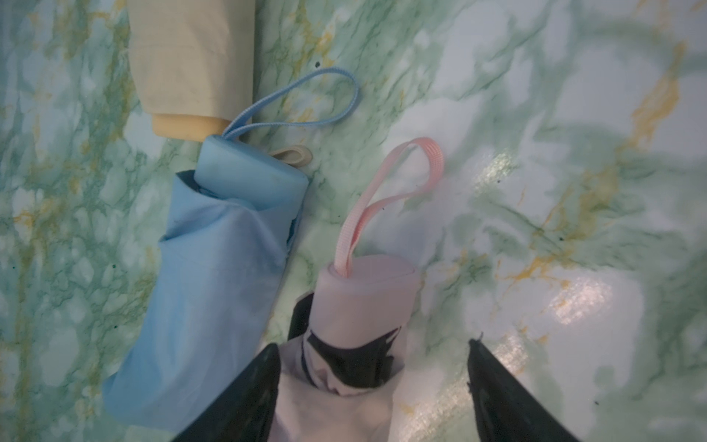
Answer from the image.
In gripper coordinates, the offset from the fingertips to the pink umbrella is 1 mm to the left, 23 mm up and 4 mm forward.
Relative to where the gripper currently aims, the beige sleeve lies 89 mm to the left and 99 mm up.
In camera coordinates, the beige sleeve has a depth of 122 mm.
